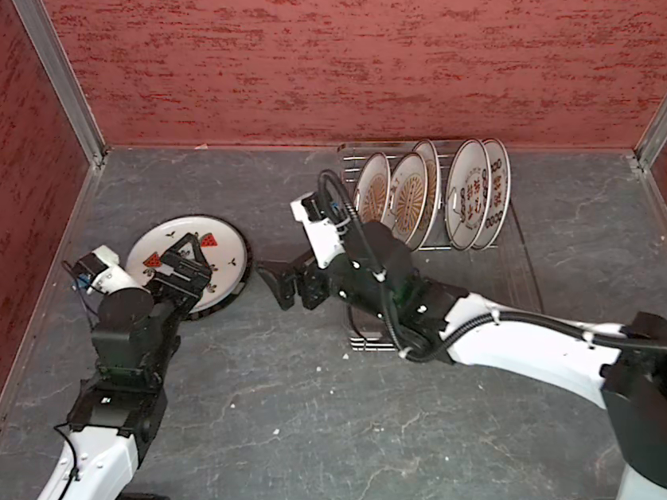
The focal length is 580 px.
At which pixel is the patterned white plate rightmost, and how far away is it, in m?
(500, 176), 1.012 m
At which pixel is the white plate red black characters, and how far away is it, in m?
(469, 196), 1.058 m
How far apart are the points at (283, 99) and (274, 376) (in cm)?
55.2
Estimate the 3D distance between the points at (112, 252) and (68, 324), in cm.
33.5
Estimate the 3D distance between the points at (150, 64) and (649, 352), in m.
0.97
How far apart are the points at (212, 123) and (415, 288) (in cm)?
72.6
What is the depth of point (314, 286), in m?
0.73
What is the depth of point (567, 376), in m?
0.53
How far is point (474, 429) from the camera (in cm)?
87.0
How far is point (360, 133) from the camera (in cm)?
125.8
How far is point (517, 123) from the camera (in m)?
1.23
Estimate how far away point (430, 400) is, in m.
0.90
